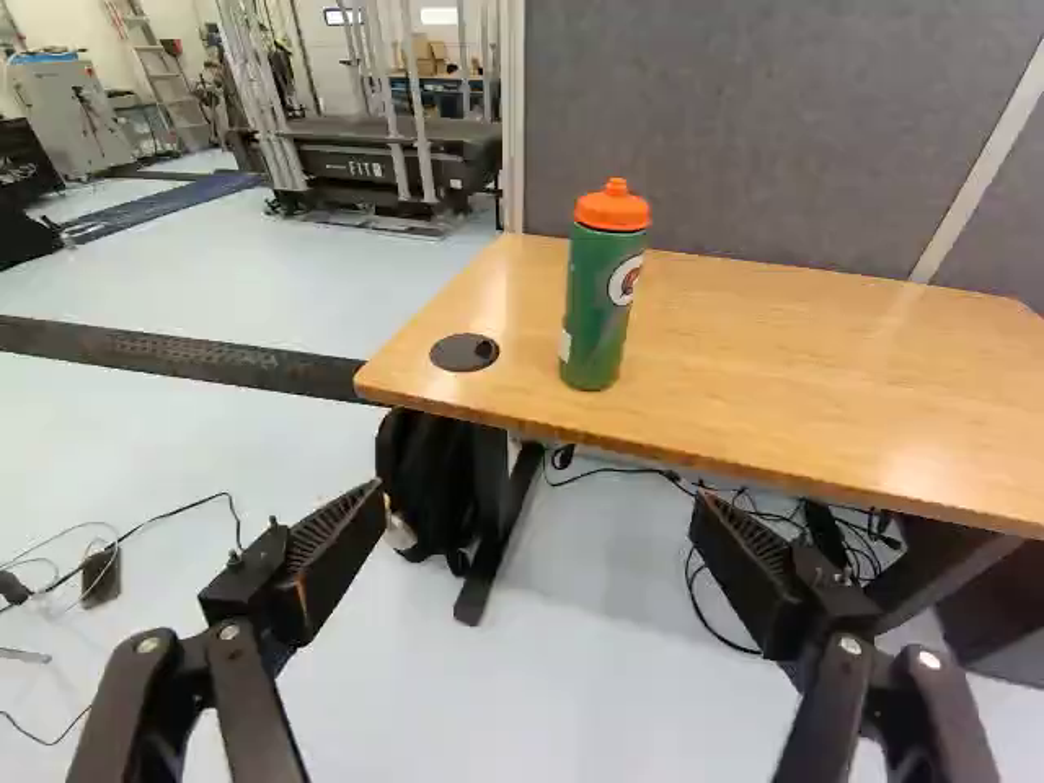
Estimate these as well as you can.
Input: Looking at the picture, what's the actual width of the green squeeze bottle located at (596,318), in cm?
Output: Somewhere near 6.5 centimetres.
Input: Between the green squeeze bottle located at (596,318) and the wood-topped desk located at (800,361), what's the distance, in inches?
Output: Roughly 12.3 inches in a straight line.
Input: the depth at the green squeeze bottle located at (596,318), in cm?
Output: Roughly 39.0 centimetres from the viewpoint.
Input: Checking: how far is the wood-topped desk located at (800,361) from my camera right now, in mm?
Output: The depth is 506 millimetres.
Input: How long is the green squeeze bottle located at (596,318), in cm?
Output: It's about 21.0 centimetres long.
